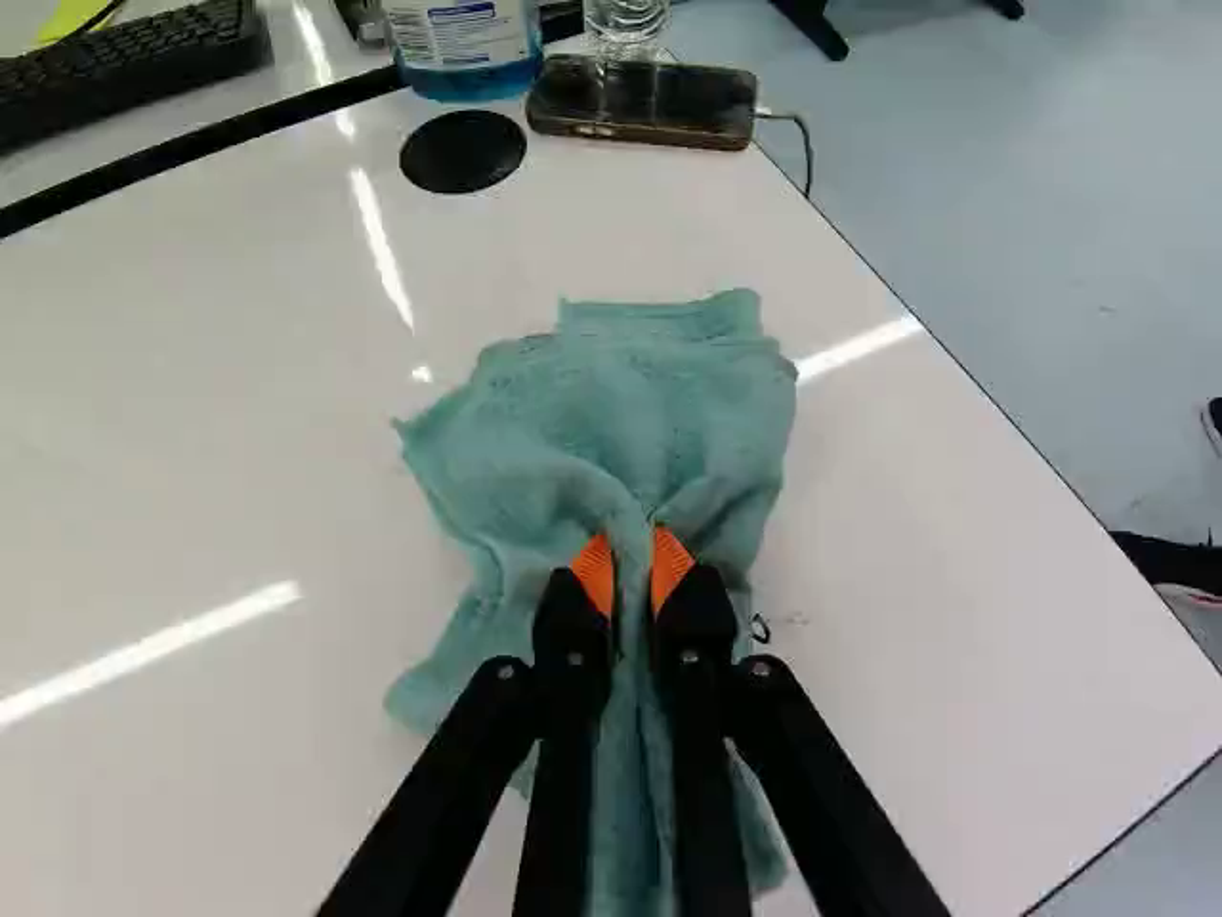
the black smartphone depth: 12.9 inches
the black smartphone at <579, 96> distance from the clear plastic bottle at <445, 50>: 3.8 inches
